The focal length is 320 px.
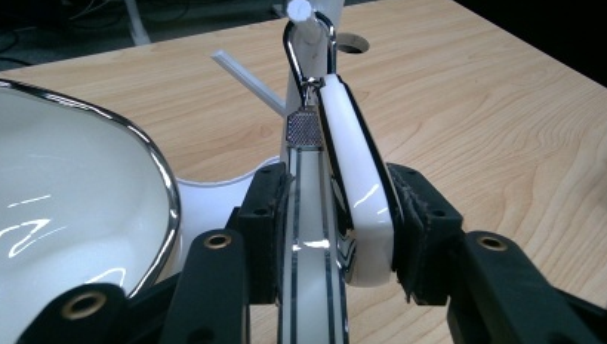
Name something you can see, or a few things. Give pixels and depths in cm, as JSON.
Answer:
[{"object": "small metal tag", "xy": [304, 129], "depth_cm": 11.3}]

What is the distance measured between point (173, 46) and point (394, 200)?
0.35m

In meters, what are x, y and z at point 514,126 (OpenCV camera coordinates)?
(0.219, -0.047, 0.331)

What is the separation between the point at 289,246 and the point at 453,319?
0.136 feet

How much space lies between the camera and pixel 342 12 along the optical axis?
45.1 cm

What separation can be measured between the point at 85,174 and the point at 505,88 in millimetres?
423

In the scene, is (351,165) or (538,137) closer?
(351,165)

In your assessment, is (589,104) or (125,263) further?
(589,104)

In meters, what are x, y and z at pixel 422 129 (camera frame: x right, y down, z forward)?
(0.116, -0.041, 0.312)

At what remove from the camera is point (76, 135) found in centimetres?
16.2

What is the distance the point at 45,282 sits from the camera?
17.3cm

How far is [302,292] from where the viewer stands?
0.246ft

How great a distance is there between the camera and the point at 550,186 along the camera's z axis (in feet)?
0.93

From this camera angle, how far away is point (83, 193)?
17.8 cm

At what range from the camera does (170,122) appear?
28.0cm

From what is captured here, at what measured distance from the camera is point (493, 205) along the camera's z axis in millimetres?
263

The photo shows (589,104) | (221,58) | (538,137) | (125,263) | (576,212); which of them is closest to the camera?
(221,58)
